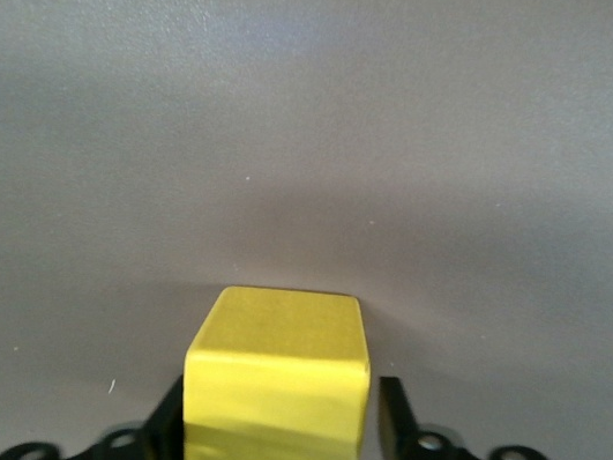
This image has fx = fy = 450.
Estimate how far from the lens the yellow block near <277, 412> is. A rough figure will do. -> Looks like 12 cm.
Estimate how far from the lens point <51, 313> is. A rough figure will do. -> Looks like 17 cm.
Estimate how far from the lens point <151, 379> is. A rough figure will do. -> Looks like 18 cm.
